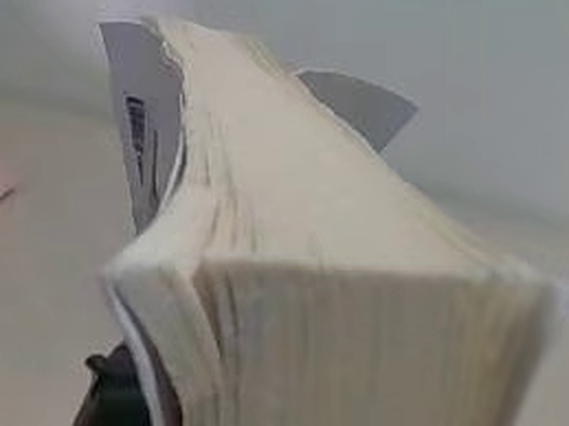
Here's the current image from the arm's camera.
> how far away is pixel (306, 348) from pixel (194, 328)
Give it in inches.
roughly 0.3 inches
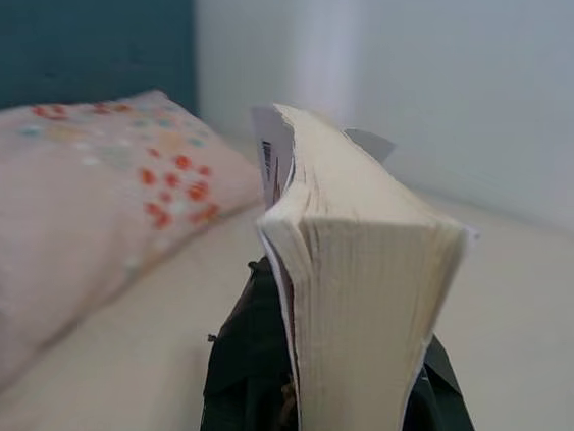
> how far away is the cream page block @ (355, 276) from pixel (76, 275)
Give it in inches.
roughly 22.3 inches
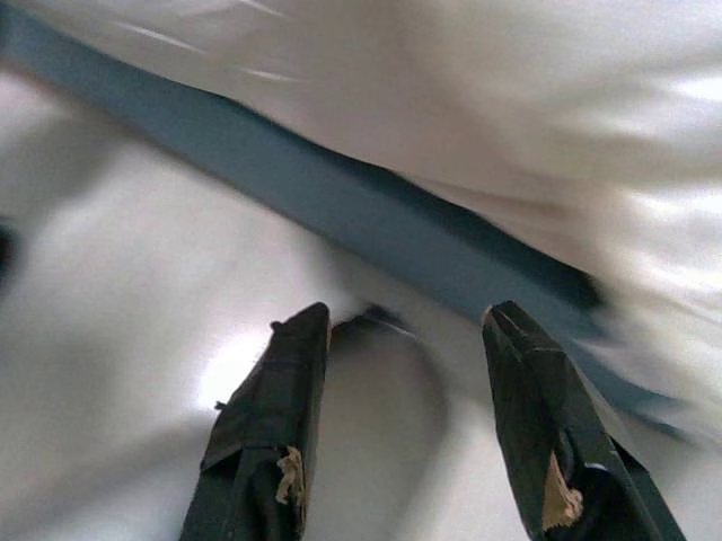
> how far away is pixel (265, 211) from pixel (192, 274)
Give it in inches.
roughly 4.4 inches
